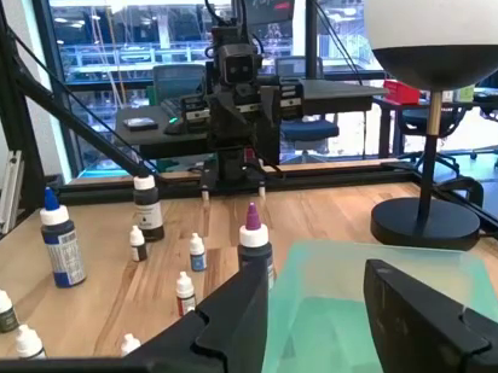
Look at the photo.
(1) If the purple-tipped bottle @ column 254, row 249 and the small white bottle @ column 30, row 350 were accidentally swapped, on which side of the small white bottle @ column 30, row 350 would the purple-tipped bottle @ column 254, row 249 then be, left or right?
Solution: Left.
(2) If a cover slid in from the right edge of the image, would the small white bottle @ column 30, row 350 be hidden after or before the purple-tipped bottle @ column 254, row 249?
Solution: After.
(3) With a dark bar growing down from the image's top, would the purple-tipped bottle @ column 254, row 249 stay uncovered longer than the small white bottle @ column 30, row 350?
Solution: No.
